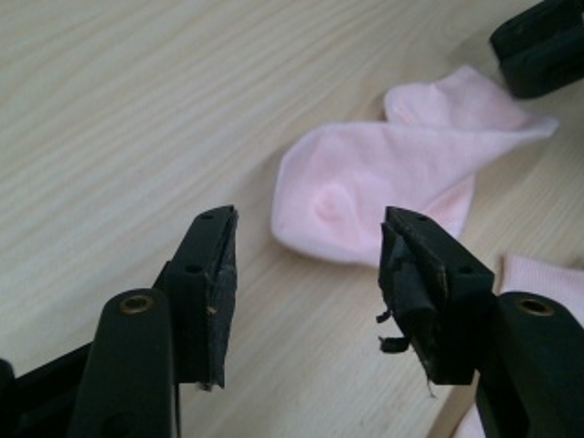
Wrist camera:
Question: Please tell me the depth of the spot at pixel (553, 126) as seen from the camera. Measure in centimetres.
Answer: Roughly 24.3 centimetres

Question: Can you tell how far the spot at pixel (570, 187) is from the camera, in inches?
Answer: Roughly 9.1 inches

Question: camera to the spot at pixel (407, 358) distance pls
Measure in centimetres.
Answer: Roughly 16.7 centimetres

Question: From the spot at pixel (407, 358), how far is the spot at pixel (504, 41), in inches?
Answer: Roughly 6.9 inches

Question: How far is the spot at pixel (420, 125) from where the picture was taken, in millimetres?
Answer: Roughly 216 millimetres

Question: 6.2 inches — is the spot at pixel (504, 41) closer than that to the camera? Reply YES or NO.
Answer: NO

